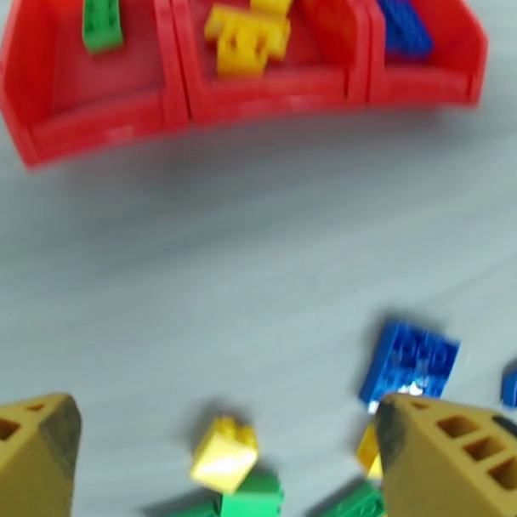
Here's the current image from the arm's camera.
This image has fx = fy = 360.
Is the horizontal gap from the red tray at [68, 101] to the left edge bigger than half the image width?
No

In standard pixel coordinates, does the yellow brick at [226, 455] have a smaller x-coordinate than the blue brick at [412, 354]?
Yes

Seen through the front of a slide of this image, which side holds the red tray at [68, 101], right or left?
Left

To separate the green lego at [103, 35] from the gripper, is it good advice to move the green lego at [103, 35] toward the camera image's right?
No

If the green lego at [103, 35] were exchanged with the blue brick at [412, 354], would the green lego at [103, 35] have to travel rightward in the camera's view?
Yes

